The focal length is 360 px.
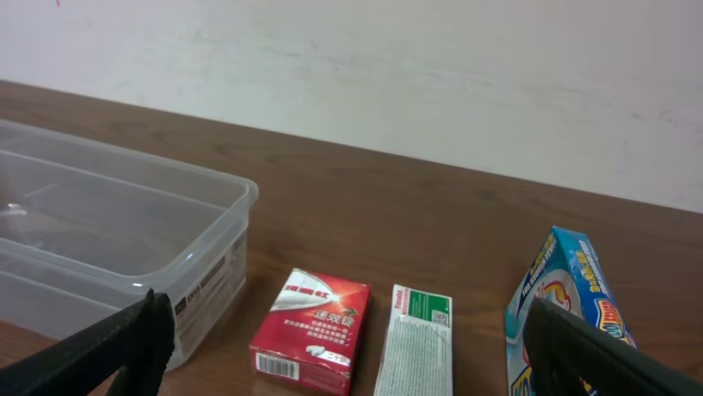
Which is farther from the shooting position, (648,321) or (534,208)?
(534,208)

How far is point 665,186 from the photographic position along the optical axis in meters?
0.548

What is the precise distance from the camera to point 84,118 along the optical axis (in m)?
0.609

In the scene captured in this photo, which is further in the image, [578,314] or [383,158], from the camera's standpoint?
[383,158]

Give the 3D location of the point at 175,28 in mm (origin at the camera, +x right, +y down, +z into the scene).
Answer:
(-290, -282, 592)

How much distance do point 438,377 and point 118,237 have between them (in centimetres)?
33.2

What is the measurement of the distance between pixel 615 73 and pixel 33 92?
100.5 cm

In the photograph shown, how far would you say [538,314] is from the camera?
0.295 ft

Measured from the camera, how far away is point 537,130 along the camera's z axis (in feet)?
1.793

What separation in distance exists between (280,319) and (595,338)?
0.222 metres

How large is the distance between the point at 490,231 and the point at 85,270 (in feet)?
1.345

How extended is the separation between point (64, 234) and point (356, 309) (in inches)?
12.16

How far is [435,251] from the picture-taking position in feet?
1.317

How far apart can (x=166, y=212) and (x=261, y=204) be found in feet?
0.414

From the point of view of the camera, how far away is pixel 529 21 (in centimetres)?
48.1

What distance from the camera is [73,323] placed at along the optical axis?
24.4 centimetres

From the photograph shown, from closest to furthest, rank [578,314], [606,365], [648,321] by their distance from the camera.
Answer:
[606,365] < [578,314] < [648,321]

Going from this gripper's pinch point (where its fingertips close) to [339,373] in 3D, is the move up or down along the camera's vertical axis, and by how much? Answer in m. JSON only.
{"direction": "down", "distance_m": 0.080}

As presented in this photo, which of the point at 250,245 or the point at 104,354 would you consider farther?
the point at 250,245

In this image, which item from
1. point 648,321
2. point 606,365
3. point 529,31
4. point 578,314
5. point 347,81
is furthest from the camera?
point 347,81

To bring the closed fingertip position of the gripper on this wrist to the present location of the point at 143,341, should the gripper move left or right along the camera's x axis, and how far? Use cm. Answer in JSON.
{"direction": "left", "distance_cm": 4.7}

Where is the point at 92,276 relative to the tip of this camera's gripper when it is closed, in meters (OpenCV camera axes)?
(-0.141, 0.009, 0.101)

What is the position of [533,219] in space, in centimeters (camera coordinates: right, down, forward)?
(25.1, 3.1, 48.2)

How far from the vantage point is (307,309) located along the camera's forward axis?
270 millimetres

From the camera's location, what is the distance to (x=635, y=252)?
441 mm

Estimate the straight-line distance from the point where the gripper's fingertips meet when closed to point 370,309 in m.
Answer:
0.235

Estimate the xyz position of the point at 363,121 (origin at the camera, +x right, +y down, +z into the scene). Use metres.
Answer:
(0.025, -0.125, 0.596)
